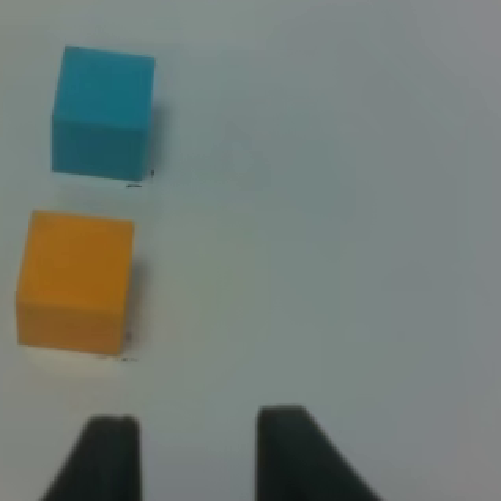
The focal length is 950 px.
Operator: In image coordinates, must the orange block seen at (79, 256) move up or down to reach the teal-blue cube seen at (103, 90)?
Robot: Up.
Operator: Is the width of the orange block seen at (79, 256) greater than 2 centimeters? Answer yes or no.
Robot: Yes.
Operator: Left or right: in which direction does the teal-blue cube seen at (103, 90) need to move to be horizontally centred, with the camera kept still?
Robot: Right.
Operator: Is a gripper opening of 8 centimeters wide enough to fit around the teal-blue cube seen at (103, 90)? Answer yes or no.
Robot: Yes.
